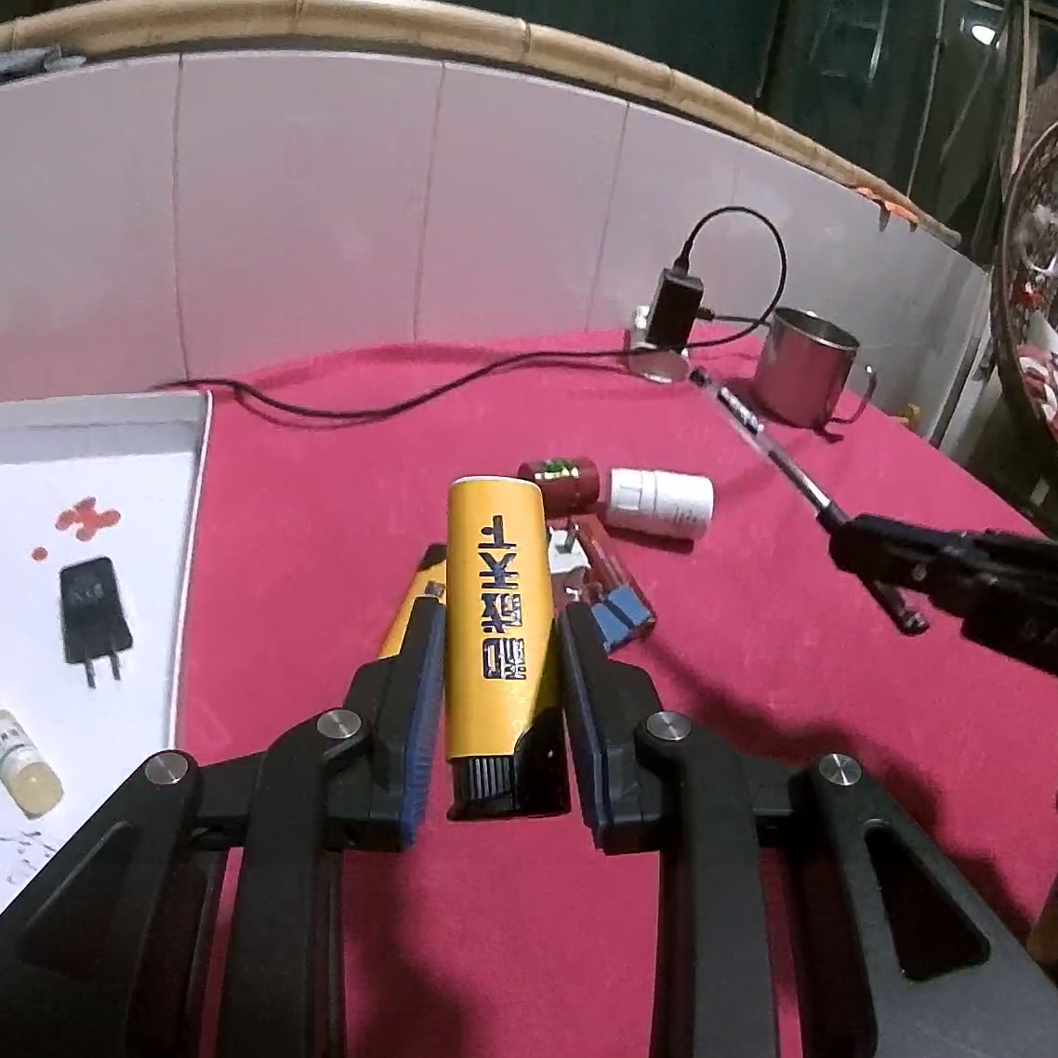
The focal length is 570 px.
Prompt: For the yellow cylindrical tube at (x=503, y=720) to reach the white bottle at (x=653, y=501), which depth direction relative to the camera is needed: farther or closer?
(a) closer
(b) farther
Response: (b) farther

Prompt: Is the width of the white bottle under 5 centimetres?
(a) Yes
(b) No
Response: (a) Yes

Prompt: Tell me if the white bottle is up or down from the yellow cylindrical tube in this photo.
(a) up
(b) down
Response: (a) up

